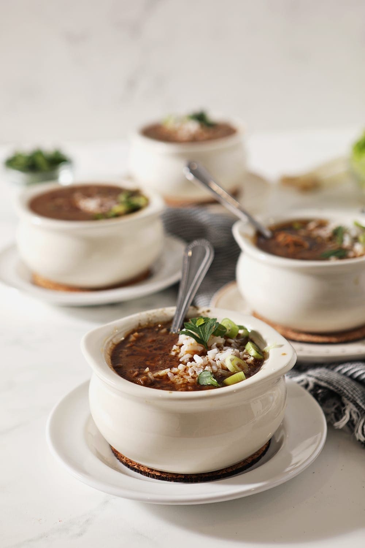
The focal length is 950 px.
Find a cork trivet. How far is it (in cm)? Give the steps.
Pixel: (193, 476)
Opposite edges: (122, 463), (262, 456)
Size in the image = √((262 − 122)² + (463 − 456)²) = 140 px
Real size ≈ 8.3 cm
Distance from the camera = focal length × real size ÷ size in the image = 950 × 8.3 ÷ 140 = 56.3 cm
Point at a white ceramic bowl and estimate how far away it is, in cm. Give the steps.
Pixel: (182, 412)
Opposite edges: (90, 399), (284, 408)
Size in the image = √((284 − 90)² + (408 − 399)²) = 194 px
Real size ≈ 11.2 cm
Distance from the camera = focal length × real size ÷ size in the image = 950 × 11.2 ÷ 194 = 54.8 cm
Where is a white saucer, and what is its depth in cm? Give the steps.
Pixel: (133, 485)
Opposite edges: (54, 455), (319, 450)
Size in the image = √((319 − 54)² + (455 − 450)²) = 265 px
Real size ≈ 15.8 cm
Distance from the camera = focal length × real size ÷ size in the image = 950 × 15.8 ÷ 265 = 56.6 cm
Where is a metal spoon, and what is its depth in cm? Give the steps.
Pixel: (191, 278)
Opposite edges: (174, 333), (203, 239)
Size in the image = √((203 − 174)² + (333 − 239)²) = 98 px
Real size ≈ 7.0 cm
Distance from the camera = focal length × real size ÷ size in the image = 950 × 7.0 ÷ 98 = 67.9 cm
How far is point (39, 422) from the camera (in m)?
0.648
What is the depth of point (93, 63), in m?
1.453
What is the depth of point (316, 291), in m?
0.684
